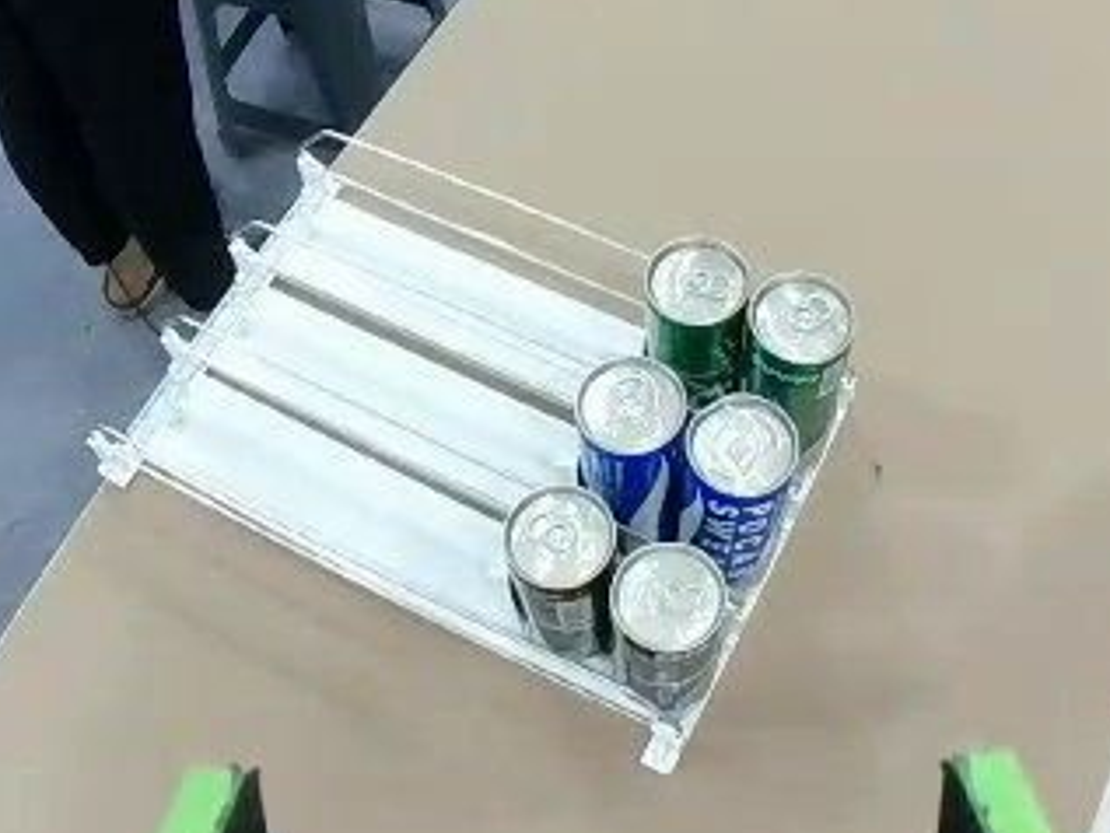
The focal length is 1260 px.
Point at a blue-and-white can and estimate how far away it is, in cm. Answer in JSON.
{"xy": [628, 397], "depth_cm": 58.1}
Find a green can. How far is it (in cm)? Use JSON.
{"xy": [800, 313], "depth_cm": 59.9}
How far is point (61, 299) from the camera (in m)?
1.86
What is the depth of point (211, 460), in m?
0.72
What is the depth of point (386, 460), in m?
0.72
